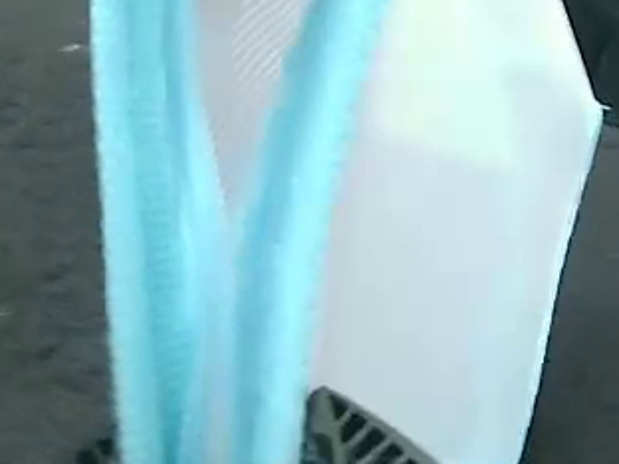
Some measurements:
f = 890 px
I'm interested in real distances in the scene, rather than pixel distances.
I'd like to know the distance between point (84, 201) and point (118, 453).
About 22.1 cm

I need to know which of point (84, 201) and point (118, 453) is farther from the camera.
Point (84, 201)

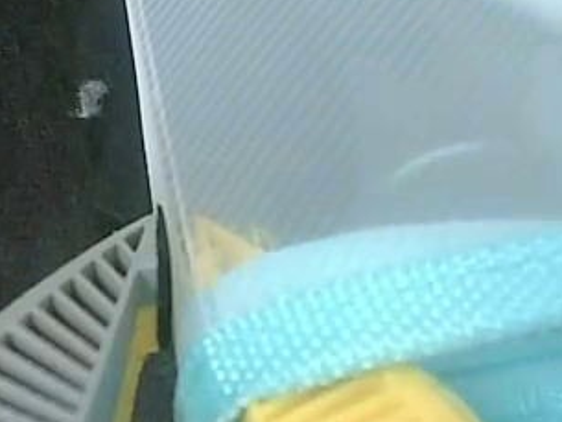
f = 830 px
I'd like to know the distance between point (19, 107) and point (537, 140).
About 17.3 cm

I need to know which of point (34, 214) and point (374, 2) is farther from the camera.
Point (34, 214)

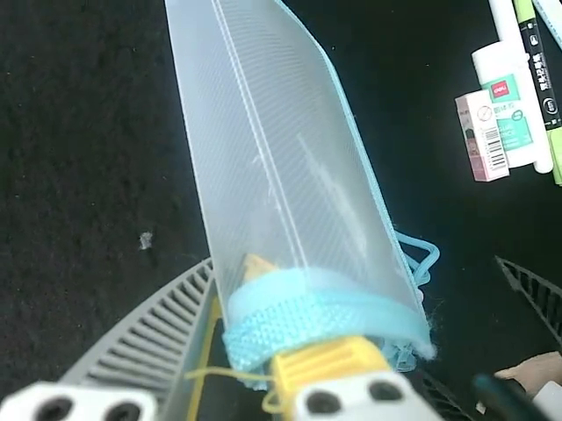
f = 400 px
I'd like to know the distance between point (56, 220) and point (156, 142).
About 11.4 cm

